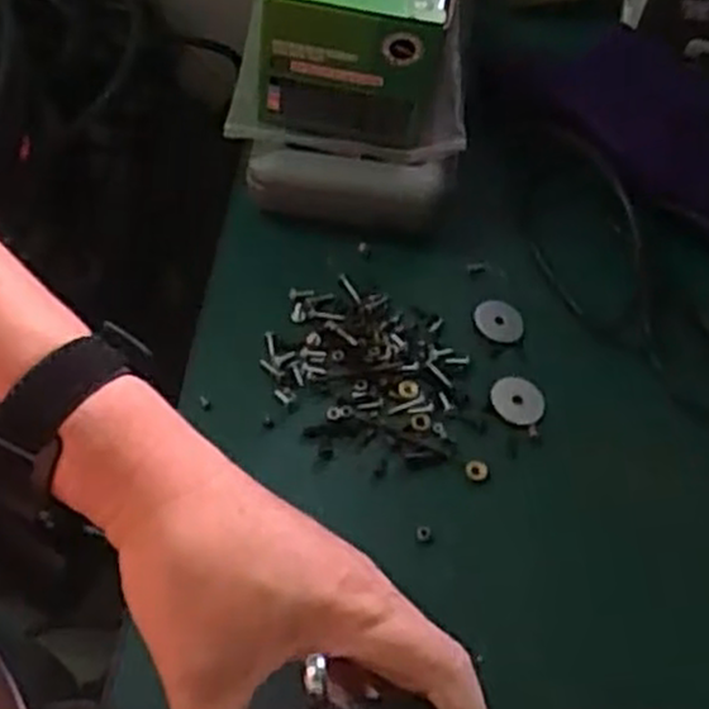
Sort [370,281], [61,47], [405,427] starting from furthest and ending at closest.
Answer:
[61,47]
[370,281]
[405,427]

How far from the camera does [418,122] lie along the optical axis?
52.7cm

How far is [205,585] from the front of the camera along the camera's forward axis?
28.8 cm

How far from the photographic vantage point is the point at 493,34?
0.661 meters

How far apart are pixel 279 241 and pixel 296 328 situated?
0.214ft

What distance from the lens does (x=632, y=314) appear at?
1.772 ft

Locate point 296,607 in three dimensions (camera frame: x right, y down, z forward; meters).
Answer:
(-0.018, 0.076, 0.286)

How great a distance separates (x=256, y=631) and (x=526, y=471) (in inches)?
9.49

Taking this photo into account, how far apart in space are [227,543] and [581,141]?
1.308ft

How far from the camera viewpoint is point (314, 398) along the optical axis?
50.7cm

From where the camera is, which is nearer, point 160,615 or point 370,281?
point 160,615

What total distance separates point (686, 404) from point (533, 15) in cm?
32.5

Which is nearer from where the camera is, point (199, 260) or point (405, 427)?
point (405, 427)

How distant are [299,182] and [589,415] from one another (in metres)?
0.213

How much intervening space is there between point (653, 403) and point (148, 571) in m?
0.328

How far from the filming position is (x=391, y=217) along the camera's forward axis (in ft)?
1.822

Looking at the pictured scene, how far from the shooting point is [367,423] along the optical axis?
1.641 ft

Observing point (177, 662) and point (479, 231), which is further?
point (479, 231)

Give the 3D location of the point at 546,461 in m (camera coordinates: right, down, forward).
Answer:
(0.101, 0.055, 0.498)

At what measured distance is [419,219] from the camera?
557 millimetres

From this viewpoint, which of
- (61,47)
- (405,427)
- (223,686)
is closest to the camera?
(223,686)

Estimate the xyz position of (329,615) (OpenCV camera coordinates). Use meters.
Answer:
(-0.008, 0.078, 0.287)

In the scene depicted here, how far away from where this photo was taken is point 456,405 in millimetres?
508
